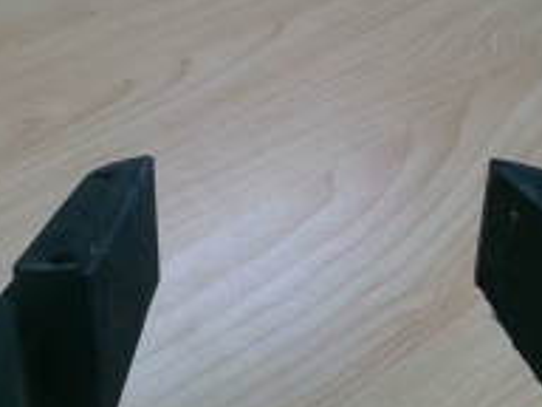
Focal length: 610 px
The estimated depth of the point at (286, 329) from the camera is 234 mm.
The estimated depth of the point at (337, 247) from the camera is 259 mm.
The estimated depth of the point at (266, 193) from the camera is 270 mm.
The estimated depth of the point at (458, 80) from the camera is 335 mm.
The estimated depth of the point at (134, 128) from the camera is 280 mm.
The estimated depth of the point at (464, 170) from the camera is 296 mm.
